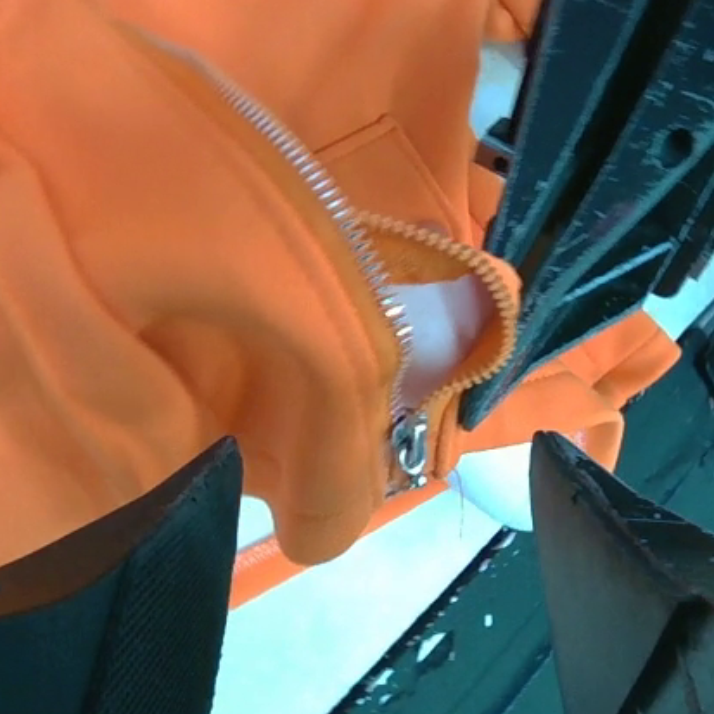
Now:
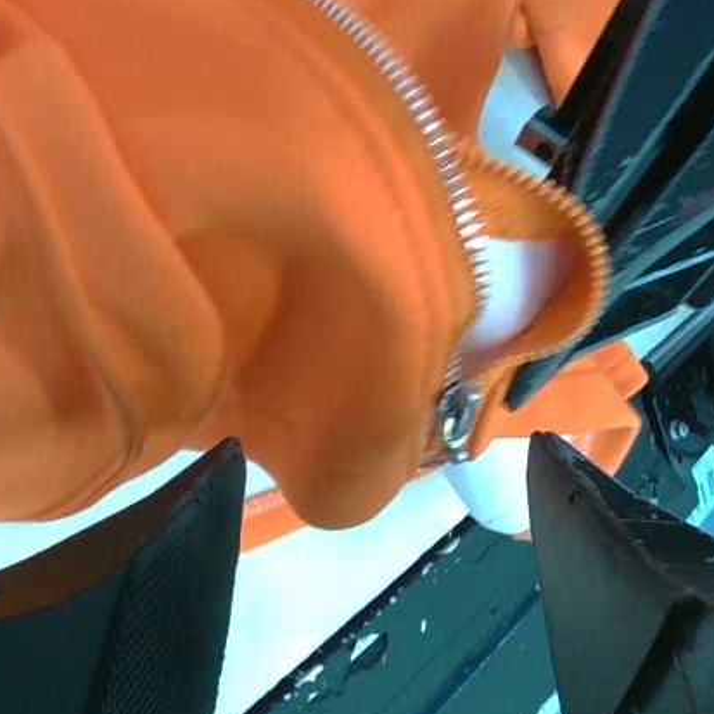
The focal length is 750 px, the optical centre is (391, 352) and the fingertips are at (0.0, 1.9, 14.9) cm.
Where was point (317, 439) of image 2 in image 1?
[300, 484]
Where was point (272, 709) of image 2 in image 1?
out of view
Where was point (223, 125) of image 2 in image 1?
[164, 223]
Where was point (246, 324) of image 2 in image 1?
[221, 390]
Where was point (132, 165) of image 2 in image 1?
[87, 276]
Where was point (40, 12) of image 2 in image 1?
[16, 138]
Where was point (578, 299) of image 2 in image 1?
[496, 333]
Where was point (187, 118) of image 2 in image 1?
[135, 221]
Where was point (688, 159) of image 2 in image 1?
[598, 175]
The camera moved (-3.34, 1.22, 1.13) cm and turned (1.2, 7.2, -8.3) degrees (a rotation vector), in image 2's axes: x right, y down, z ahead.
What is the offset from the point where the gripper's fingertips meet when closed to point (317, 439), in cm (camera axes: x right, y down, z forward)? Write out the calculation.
In image 1: (300, 484)
Lens distortion: small
Without the rotation = (300, 484) rotated by (-1.2, -7.2, 8.3) degrees = (182, 482)
Shift in x = 182 − 317 = -135 px
Pixels from centre = 182 − 391 = -209 px
Depth = (focal length × move right − pixels from centre × move ahead) / shift = (750 × (-3.34) − (-209) × 1.13) / (-135) = (-2505 − (-236.17)) / (-135) = -2268.83 / (-135) = 16.8 cm
Right of the camera = (x − centre x) × depth / focal length = (317 − 391) × 16.8 / 750 = -1.7 cm
Down from the camera = (y − centre y) × depth / focal length = (439 − 352) × 16.8 / 750 = 1.9 cm
From the fingertips = (right, down, depth) − fingertips = (-1.7, 1.9, 16.8) − (0.0, 1.9, 14.9) = (-1.7, 0.0, 1.9) cm
Between the fingers? maybe
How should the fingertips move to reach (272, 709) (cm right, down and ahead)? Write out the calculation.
In image 1: out of view, so can't triangulate
Estimated depth ≈ 29.7 cm
Right of the camera ≈ -4.8 cm
Down from the camera ≈ 14.3 cm
From the fingertips = (right, down, depth) − fingertips = (-4.8, 14.3, 29.7) − (0.0, 1.9, 14.9) = (-4.8, 12.4, 14.8) cm
Between the fingers? no
